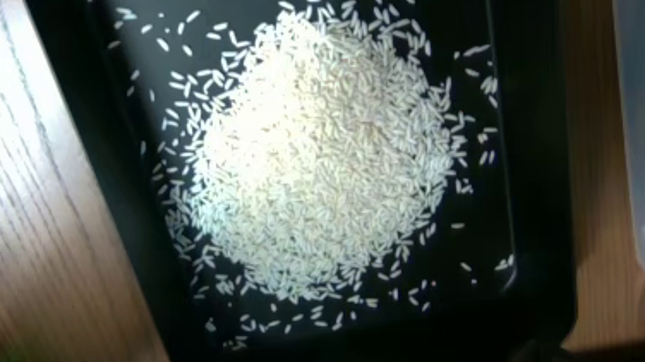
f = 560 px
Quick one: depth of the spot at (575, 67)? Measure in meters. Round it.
Estimated at 0.27 m.
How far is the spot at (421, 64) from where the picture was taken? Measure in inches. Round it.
Around 10 in.
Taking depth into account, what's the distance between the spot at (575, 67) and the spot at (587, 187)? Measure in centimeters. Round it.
Around 6 cm.
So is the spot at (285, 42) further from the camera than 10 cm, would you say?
yes
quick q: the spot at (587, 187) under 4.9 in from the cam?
no
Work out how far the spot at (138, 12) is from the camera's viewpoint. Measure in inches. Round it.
9 in or so.
